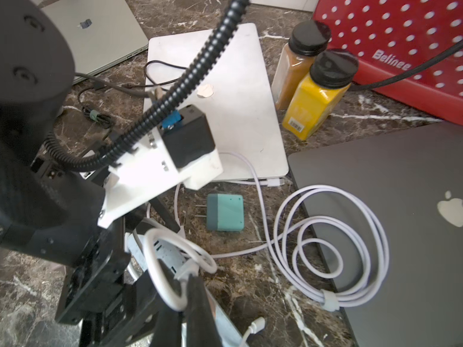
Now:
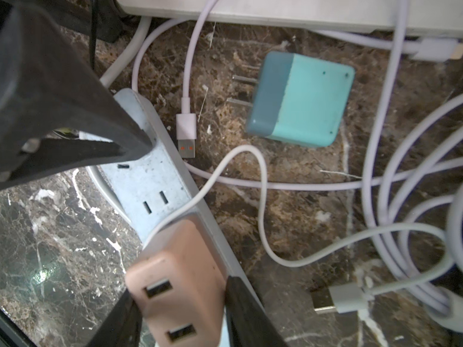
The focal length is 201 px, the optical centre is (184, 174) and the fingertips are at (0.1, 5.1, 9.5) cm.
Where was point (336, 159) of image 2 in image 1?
[254, 234]
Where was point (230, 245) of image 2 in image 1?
[214, 299]
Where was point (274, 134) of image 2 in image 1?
[219, 227]
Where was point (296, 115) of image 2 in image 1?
[225, 217]
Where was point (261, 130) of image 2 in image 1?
[212, 227]
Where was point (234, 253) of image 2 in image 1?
[216, 302]
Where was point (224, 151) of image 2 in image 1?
[199, 242]
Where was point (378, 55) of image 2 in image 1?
[254, 186]
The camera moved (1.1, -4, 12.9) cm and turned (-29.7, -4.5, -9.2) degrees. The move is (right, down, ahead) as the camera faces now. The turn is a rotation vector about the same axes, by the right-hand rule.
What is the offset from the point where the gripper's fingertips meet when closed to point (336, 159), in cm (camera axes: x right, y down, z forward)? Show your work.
Match in image 1: (254, 234)
Lens distortion: small
Corrected for the turn = (254, 234) rotated by (29.7, 4.5, 9.2) degrees = (268, 140)
Parallax in x = 268 - 336 = -68 px
Pixels from centre = 268 - 184 = 84 px
Depth = (focal length * move right - pixels from centre * move ahead) / parallax = (201 * 1.1 - 84 * 12.9) / (-68) = (221.1 - 1083.6) / (-68) = -862.5 / (-68) = 12.7 cm
Right of the camera = (x - centre x) * depth / focal length = (336 - 184) * 12.7 / 201 = 9.6 cm
Down from the camera = (y - centre y) * depth / focal length = (159 - 174) * 12.7 / 201 = -0.9 cm
From the fingertips = (right, down, depth) - fingertips = (9.6, -0.9, 12.7) - (0.1, 5.1, 9.5) = (9.5, -6.0, 3.2) cm
If I closed now, would that point be between the fingertips? no
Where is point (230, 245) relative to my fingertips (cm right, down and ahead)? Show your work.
Match in image 1: (214, 299)
Lens distortion: small, but non-square pixels can throw off triangulation
Depth by eye: about 14.6 cm
Right of the camera: about 3.4 cm
Down from the camera: about 4.8 cm
From the fingertips = (right, down, depth) - fingertips = (3.4, 4.8, 14.6) - (0.1, 5.1, 9.5) = (3.3, -0.3, 5.1) cm
If I closed now, would that point be between the fingertips? no
